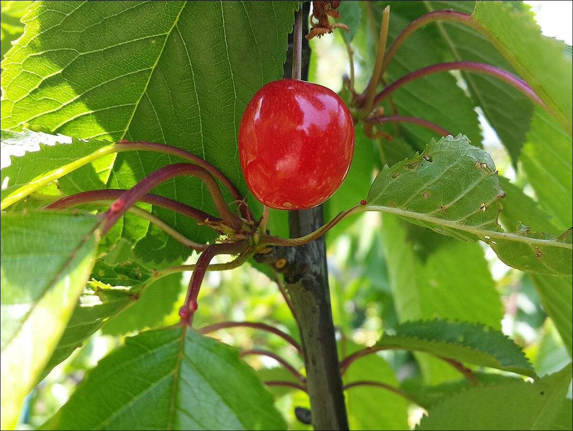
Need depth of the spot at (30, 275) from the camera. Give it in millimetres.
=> about 108 millimetres
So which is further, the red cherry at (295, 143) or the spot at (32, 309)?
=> the red cherry at (295, 143)
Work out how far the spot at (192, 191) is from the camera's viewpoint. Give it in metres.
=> about 0.157 metres
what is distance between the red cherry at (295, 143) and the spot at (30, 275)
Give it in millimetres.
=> about 48 millimetres
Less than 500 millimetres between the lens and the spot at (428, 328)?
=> yes
